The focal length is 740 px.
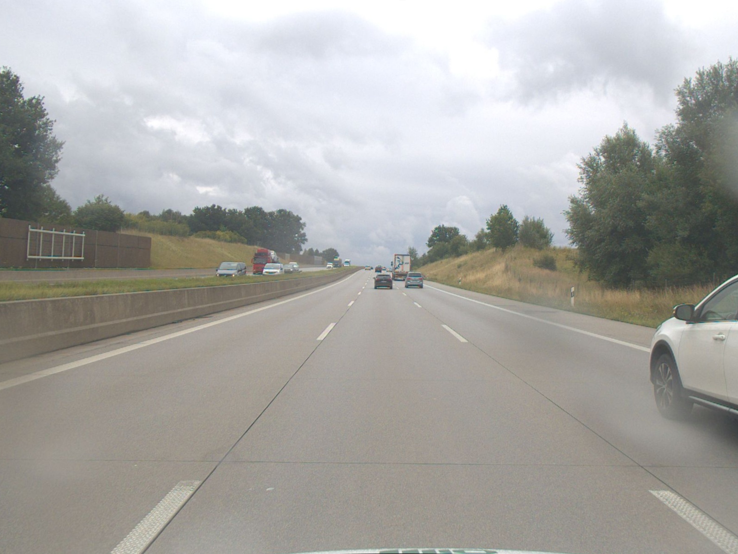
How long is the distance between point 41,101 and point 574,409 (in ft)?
207

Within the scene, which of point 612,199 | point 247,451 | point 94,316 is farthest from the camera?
point 612,199

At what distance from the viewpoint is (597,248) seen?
5414cm

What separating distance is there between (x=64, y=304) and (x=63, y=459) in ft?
32.9

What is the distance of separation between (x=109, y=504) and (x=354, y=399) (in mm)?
4572

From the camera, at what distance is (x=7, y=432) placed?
23.5 feet

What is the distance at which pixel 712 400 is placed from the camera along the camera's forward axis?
7235 mm

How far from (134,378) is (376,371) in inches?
144

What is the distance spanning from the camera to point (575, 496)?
5.23m

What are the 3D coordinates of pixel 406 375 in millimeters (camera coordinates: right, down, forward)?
(585, 1459, 11631)

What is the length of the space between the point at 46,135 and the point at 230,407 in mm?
60928

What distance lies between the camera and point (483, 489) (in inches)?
211

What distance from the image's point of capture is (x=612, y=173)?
57.5 m

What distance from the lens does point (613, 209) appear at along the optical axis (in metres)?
51.7

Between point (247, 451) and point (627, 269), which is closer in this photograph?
point (247, 451)

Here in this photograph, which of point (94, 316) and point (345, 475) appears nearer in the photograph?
point (345, 475)

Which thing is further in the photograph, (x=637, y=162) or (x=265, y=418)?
(x=637, y=162)

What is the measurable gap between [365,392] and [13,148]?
54703mm

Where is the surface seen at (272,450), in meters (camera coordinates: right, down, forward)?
(-0.84, 1.44, 6.53)

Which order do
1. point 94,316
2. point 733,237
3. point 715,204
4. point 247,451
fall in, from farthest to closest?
point 733,237
point 715,204
point 94,316
point 247,451

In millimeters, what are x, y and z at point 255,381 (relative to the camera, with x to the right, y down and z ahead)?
(-1629, 1423, 10759)

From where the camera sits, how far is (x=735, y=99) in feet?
145

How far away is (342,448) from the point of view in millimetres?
6698
